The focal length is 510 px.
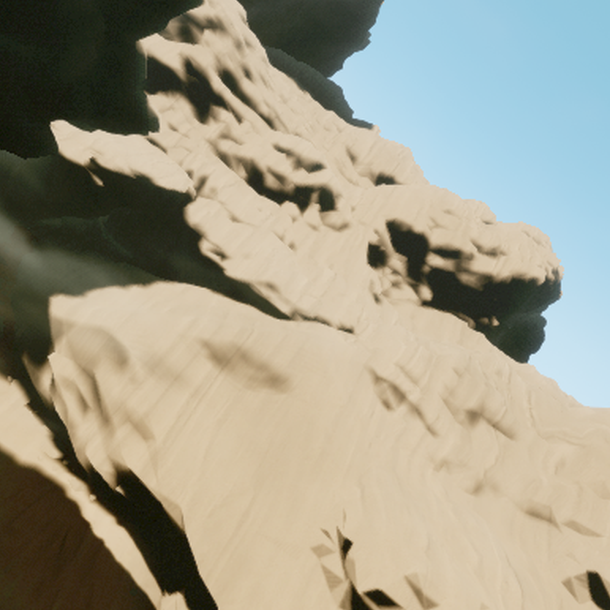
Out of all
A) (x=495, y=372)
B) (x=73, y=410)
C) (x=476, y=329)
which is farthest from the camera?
(x=476, y=329)

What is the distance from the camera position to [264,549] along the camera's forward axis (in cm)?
1784

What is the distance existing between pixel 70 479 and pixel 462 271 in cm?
2982

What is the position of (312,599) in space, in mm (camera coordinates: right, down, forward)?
(210, 10275, 17184)

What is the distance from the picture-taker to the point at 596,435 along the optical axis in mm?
23744

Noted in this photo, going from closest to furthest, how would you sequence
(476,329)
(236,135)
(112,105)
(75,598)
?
(112,105)
(75,598)
(236,135)
(476,329)

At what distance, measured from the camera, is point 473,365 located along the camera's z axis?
25.9m

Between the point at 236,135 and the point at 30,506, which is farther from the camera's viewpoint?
the point at 236,135

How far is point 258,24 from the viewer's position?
210 ft

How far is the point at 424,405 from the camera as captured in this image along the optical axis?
77.4 feet

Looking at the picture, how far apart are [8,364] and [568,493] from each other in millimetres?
26186

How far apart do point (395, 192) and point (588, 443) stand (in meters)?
22.3

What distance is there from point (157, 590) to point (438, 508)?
11.4m

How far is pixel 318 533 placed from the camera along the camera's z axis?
722 inches

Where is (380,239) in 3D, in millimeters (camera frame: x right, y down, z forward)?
(5149, -4529, 36600)

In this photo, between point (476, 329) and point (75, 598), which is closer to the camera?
point (75, 598)

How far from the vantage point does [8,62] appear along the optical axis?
11957 mm

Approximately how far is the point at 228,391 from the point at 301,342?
400cm

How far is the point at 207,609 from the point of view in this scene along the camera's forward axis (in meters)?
17.0

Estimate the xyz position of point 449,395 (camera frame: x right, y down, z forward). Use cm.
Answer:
(668, 433, 2424)

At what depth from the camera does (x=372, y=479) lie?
65.7 ft

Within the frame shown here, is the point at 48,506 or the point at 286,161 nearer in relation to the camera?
the point at 48,506

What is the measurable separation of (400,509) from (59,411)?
14.9 meters
